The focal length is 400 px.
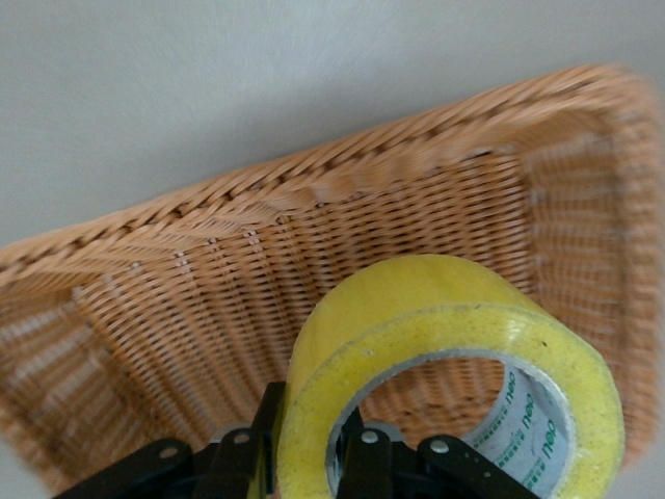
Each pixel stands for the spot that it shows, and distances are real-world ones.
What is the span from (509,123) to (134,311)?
23.2 centimetres

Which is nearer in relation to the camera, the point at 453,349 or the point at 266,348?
the point at 453,349

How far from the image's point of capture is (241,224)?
8.58 inches

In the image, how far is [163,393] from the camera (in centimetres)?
27.7

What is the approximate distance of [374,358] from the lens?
119 mm

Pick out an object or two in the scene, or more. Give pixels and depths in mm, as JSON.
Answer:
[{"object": "tape", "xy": [436, 311], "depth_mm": 115}, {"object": "brown basket", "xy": [198, 260], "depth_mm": 238}]

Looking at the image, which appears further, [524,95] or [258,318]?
[258,318]

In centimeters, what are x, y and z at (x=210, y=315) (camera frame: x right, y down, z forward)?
(-7.9, 3.9, 25.4)

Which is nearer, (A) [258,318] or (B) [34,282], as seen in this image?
(B) [34,282]

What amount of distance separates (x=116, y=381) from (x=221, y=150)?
0.550ft

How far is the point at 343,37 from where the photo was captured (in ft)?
0.66

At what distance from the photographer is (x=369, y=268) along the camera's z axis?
162mm

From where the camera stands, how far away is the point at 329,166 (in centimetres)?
16.5

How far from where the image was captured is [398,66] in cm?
20.6

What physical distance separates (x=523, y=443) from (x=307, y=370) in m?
0.10

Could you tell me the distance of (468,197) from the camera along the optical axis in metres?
0.23

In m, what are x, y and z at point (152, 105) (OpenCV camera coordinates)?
(-0.096, -0.077, 0.208)

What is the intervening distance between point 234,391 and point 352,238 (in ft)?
0.46
